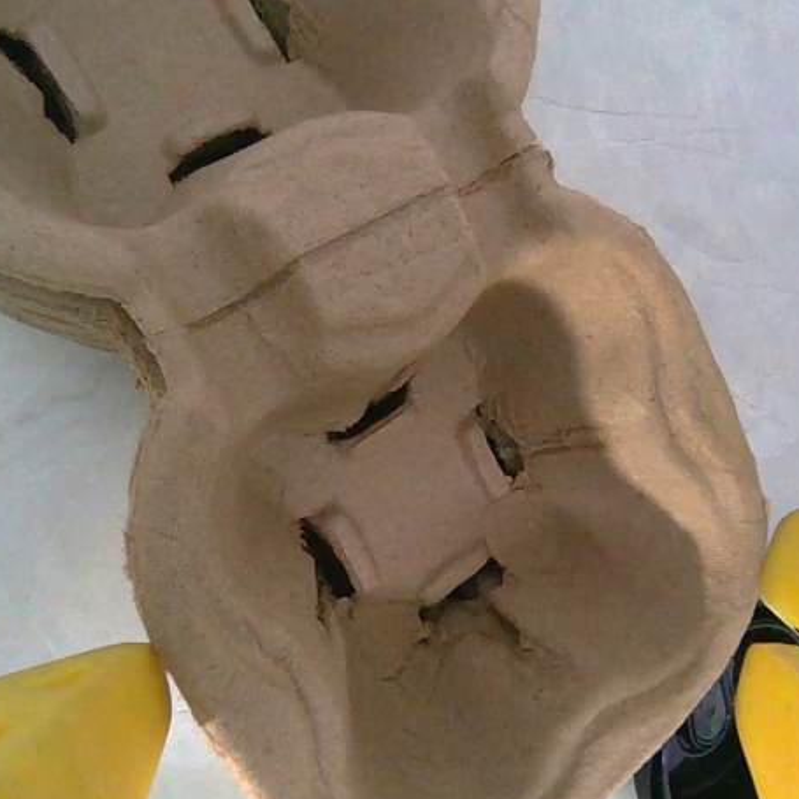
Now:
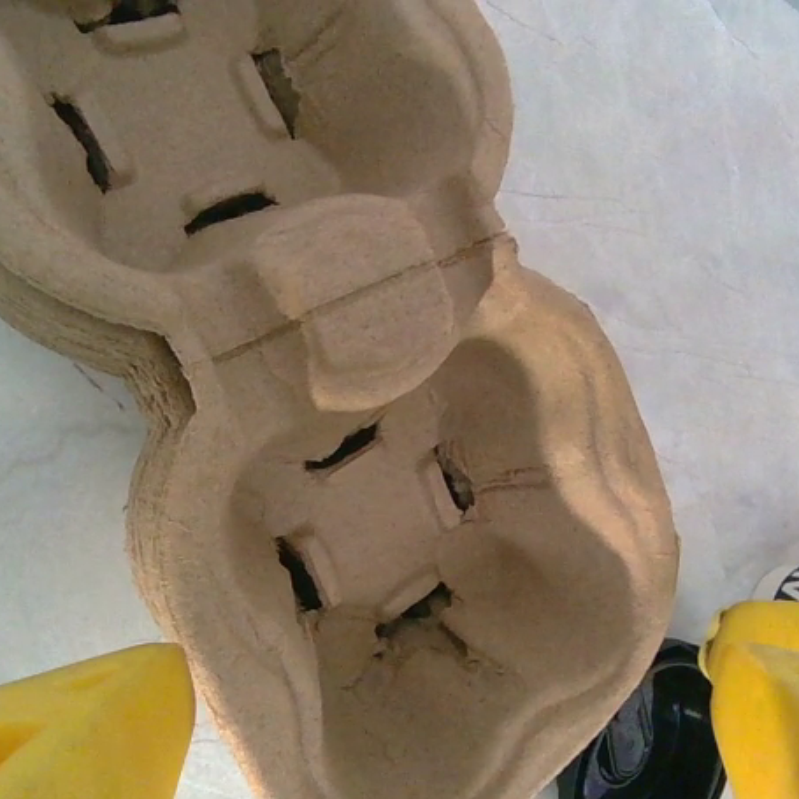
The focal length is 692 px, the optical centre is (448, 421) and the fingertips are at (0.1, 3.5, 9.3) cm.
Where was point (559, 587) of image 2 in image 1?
[625, 562]
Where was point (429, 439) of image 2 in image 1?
[468, 399]
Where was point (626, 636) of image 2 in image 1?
[704, 619]
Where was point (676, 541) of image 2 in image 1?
[764, 506]
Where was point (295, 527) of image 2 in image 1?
[320, 507]
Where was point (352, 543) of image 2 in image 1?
[386, 521]
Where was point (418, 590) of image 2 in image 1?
[465, 569]
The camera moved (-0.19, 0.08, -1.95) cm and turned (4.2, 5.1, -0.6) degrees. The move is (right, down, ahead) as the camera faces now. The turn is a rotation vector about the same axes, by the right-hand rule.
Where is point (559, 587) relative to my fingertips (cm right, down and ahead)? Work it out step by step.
Match in image 1: (625, 562)
Lens distortion: small
Without the rotation = (625, 562) rotated by (-4.2, -5.1, 0.6) degrees = (561, 614)
Parallax in y = 614 - 587 = 27 px
Pixels from centre = 614 - 421 = 193 px
Depth = (focal length * move down - pixels from centre * move ahead) / parallax = (692 * 0.08 - 193 * (-1.95)) / 27 = (55.36 - (-376.35)) / 27 = 431.71 / 27 = 16.0 cm
Right of the camera = (x - centre x) * depth / focal length = (559 - 448) * 16.0 / 692 = 2.6 cm
Down from the camera = (y - centre y) * depth / focal length = (587 - 421) * 16.0 / 692 = 3.8 cm
Offset = (right, down, depth) - fingertips = (2.6, 3.8, 16.0) - (0.1, 3.5, 9.3) = (2.5, 0.3, 6.7) cm
Would closing now pinch that exact spot? no
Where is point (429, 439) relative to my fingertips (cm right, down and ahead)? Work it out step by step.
Match in image 1: (468, 399)
Lens distortion: too large to triangulate
Depth by eye ≈ 17.8 cm
Right of the camera = (x - centre x) * depth / focal length = (429 - 448) * 17.8 / 692 = -0.5 cm
Down from the camera = (y - centre y) * depth / focal length = (439 - 421) * 17.8 / 692 = 0.5 cm
Offset = (right, down, depth) - fingertips = (-0.5, 0.5, 17.8) - (0.1, 3.5, 9.3) = (-0.6, -3.0, 8.5) cm
Would closing now pinch that exact spot? no
